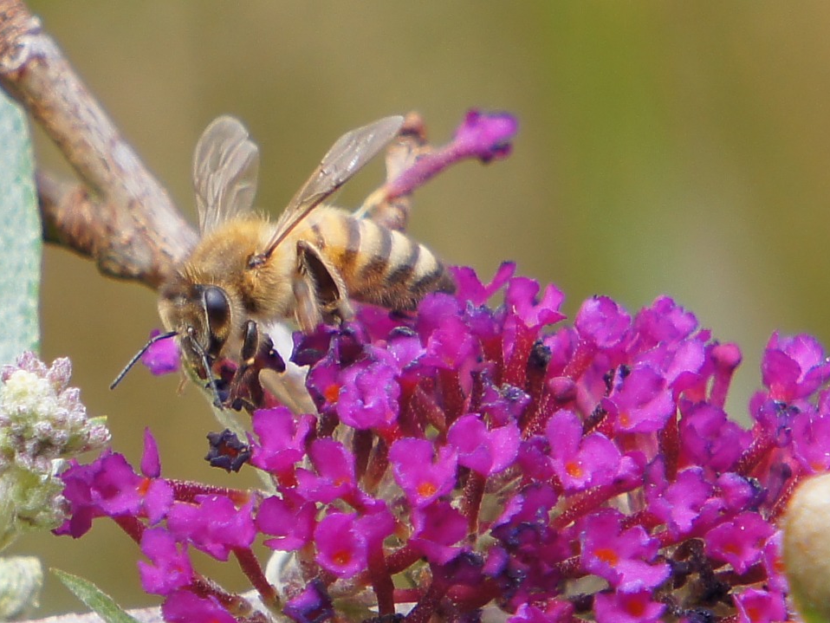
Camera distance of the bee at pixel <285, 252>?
The depth is 8 centimeters.
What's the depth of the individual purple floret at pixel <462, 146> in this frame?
That's 8 centimeters.
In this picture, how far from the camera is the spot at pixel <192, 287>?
I'd say 7 centimeters.
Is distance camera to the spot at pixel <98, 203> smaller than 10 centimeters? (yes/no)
yes
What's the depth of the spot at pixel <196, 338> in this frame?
7 centimeters or so.
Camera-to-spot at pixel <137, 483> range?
Looks like 6 centimeters.
